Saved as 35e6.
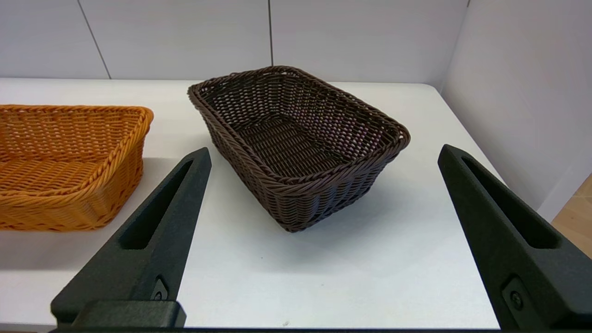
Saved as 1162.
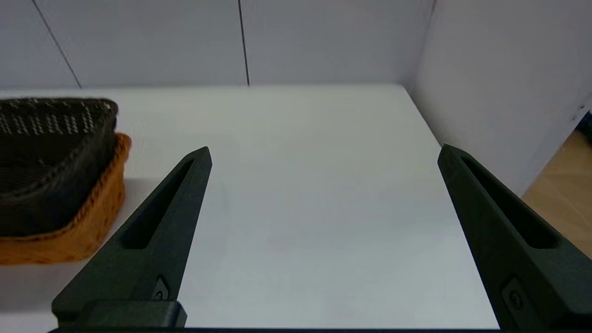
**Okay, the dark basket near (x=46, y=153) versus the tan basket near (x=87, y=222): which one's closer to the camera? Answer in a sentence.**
That's the tan basket.

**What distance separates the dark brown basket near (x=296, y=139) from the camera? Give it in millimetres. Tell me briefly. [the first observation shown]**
Maybe 487 millimeters.

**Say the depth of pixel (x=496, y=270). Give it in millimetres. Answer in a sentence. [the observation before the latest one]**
That's 86 millimeters.

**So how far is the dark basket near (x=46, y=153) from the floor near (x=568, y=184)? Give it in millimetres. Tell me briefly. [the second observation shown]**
Best guess: 1873 millimeters.

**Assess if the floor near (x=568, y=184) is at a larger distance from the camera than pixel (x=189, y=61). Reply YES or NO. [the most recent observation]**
YES.

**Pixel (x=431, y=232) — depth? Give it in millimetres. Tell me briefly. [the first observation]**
340 millimeters or so.

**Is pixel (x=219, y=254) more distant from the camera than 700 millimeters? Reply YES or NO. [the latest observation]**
NO.

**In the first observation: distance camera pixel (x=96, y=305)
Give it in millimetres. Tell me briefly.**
Depth: 61 millimeters.

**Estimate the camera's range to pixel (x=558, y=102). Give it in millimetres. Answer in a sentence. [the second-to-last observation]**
That's 374 millimeters.

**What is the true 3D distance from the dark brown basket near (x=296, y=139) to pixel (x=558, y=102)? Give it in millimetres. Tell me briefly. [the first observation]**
About 351 millimeters apart.

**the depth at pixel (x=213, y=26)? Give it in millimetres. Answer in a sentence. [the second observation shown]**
It's roughly 611 millimeters from the lens.

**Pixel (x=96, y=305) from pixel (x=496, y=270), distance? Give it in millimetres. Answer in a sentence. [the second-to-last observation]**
It's about 102 millimeters.

